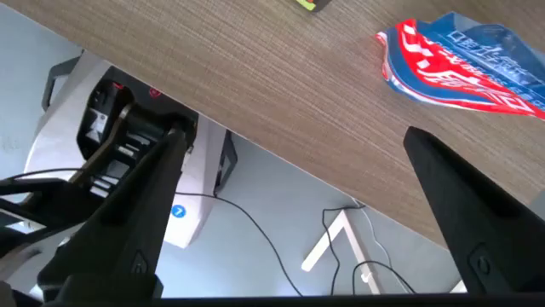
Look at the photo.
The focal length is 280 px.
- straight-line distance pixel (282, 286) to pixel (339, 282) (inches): 11.4
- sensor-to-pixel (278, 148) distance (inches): 11.8
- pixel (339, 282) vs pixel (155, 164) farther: pixel (339, 282)
